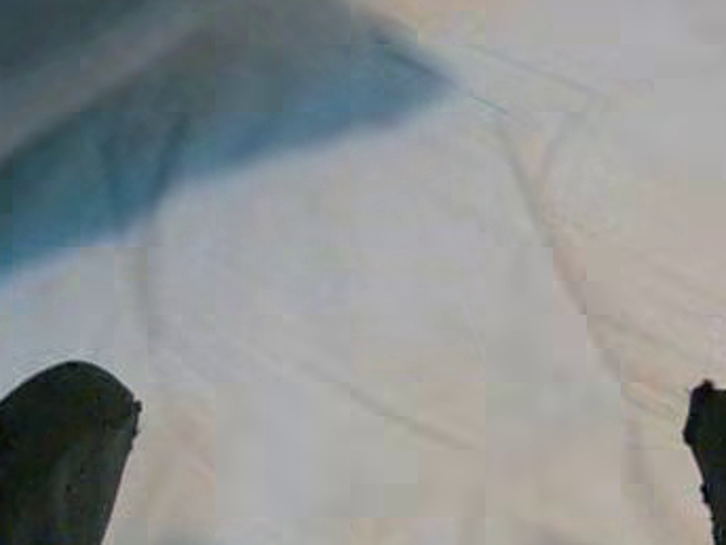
camera depth of the spot at pixel (370, 379):
7.9 inches
camera depth of the spot at pixel (326, 404):
7.7 inches
camera depth of the spot at pixel (416, 286):
8.5 inches
camera depth of the spot at pixel (408, 235):
8.8 inches
camera depth of the spot at pixel (144, 267):
8.4 inches
